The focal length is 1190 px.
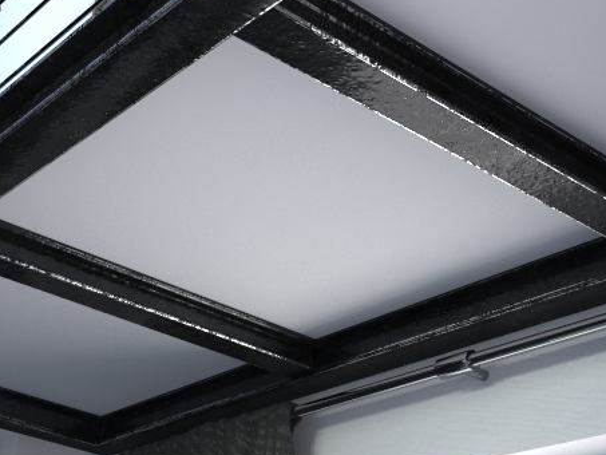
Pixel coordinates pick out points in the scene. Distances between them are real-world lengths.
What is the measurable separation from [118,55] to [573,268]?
895 millimetres

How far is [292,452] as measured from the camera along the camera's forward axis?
236 cm

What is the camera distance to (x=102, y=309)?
220 cm

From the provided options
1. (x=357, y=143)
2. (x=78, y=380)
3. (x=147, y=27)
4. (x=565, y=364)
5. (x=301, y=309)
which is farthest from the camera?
(x=78, y=380)

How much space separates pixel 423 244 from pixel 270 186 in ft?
0.97

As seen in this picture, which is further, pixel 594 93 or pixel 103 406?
pixel 103 406

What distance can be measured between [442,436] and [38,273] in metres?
0.78

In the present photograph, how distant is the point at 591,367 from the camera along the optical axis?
6.29ft

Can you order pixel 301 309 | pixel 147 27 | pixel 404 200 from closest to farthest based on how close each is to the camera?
pixel 147 27
pixel 404 200
pixel 301 309

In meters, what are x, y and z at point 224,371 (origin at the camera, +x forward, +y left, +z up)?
(2.64, 0.18, -0.32)

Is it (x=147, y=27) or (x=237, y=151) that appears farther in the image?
(x=237, y=151)

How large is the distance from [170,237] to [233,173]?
28 centimetres

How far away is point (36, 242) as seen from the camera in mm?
2088

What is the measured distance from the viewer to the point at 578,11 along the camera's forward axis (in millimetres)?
1389

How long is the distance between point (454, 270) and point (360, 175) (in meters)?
0.36

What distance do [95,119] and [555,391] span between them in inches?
35.4

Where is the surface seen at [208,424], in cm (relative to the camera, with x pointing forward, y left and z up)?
(259, 21, -43)

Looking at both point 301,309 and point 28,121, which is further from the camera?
point 301,309

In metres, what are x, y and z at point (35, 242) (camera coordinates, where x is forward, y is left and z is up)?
(2.09, 0.47, -0.03)

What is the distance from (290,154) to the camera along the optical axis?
5.75 feet

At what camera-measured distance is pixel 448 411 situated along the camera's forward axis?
2.15 m

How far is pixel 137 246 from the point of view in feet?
6.87

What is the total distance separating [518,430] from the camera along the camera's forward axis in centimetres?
200
